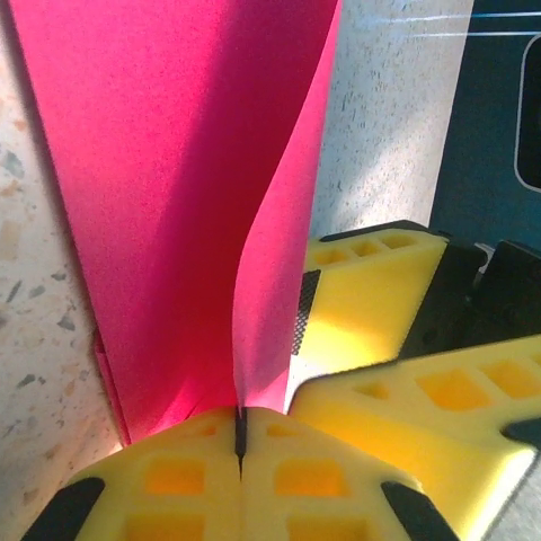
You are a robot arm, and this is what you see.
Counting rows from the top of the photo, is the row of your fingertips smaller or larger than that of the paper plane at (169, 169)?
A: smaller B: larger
B
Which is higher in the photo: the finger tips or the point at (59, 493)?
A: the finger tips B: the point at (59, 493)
A
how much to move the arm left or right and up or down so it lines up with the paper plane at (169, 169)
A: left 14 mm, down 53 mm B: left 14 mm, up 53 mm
B
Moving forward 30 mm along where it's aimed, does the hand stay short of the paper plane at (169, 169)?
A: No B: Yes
A
